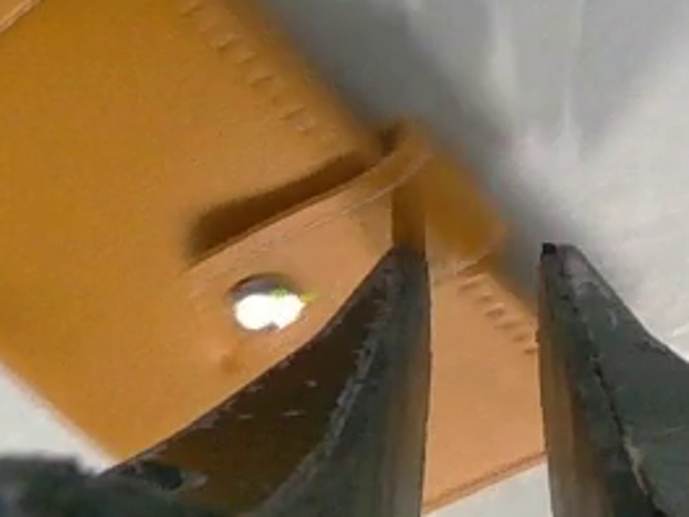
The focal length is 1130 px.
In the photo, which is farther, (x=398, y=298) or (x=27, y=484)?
(x=398, y=298)

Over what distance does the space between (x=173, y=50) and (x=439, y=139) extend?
0.124ft

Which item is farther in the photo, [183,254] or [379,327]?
[183,254]

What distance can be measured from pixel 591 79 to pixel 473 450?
66 mm

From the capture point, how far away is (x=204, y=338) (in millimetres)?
176

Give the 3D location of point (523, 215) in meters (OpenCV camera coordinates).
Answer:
(0.026, -0.006, 0.161)

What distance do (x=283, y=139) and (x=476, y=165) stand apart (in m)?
0.028

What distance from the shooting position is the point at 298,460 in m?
0.083

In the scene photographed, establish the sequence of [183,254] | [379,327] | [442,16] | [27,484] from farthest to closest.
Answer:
[183,254] > [442,16] > [379,327] > [27,484]

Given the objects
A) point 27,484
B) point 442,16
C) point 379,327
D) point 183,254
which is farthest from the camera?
point 183,254

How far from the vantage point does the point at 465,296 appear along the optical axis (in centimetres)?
16.2

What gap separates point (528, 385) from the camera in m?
0.173

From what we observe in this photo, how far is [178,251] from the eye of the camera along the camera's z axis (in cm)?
16.4

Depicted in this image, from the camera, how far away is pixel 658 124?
5.78 inches

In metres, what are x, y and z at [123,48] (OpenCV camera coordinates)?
(-0.027, -0.027, 0.143)

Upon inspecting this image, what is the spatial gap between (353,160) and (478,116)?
0.018 meters

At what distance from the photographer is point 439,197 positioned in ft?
0.503

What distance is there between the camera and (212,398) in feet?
0.604

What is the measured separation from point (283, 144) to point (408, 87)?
0.060 feet

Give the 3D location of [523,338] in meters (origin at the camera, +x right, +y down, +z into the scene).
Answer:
(0.027, 0.012, 0.168)

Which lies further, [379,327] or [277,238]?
[277,238]

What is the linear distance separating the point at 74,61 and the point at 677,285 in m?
0.091

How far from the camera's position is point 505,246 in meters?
0.165
